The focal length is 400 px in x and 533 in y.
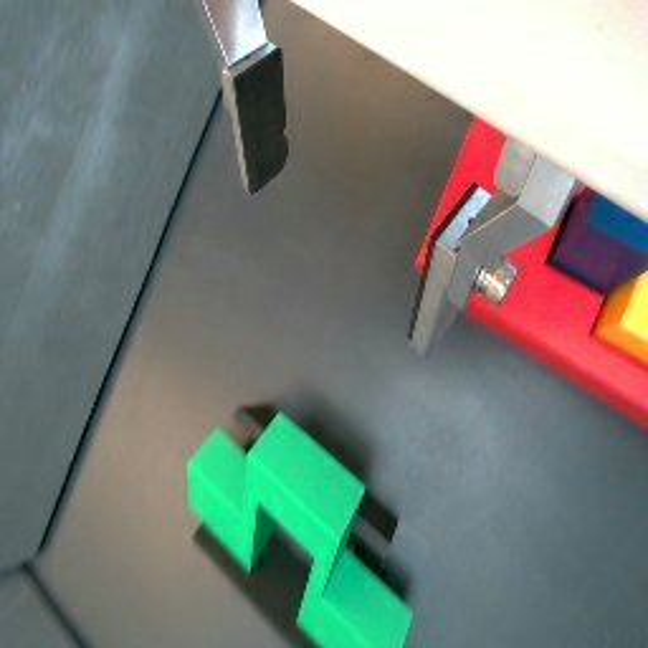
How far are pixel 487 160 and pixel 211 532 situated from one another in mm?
264

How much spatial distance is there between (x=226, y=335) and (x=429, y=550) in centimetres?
19.9

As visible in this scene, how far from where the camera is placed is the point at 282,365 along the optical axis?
0.315 meters

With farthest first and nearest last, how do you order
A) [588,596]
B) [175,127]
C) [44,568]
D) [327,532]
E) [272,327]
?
[44,568] → [175,127] → [272,327] → [588,596] → [327,532]

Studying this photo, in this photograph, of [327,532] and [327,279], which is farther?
[327,279]

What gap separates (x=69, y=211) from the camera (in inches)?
12.74

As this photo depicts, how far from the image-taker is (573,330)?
0.209 meters

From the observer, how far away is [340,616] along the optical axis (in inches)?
9.05

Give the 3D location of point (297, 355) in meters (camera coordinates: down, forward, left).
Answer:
(0.019, 0.312, 0.015)

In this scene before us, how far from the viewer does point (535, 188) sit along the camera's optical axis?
0.086 m

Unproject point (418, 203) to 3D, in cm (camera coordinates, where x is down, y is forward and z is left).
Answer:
(-6.7, 29.3, -7.6)

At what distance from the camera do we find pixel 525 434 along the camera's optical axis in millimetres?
260

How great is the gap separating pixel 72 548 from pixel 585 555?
1.364 ft

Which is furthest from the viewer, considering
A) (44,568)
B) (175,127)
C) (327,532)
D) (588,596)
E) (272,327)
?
(44,568)

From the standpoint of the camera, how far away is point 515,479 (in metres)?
0.260

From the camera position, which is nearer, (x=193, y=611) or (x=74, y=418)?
(x=193, y=611)

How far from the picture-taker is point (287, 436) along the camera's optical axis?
0.749 ft

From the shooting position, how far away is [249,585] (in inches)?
10.76

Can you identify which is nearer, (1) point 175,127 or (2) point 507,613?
(2) point 507,613

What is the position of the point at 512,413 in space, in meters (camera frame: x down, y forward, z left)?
(0.045, 0.263, -0.131)

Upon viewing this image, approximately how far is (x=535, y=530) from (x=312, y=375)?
170mm

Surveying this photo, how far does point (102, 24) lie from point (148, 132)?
0.066 metres

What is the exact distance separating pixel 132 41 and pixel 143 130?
0.051m
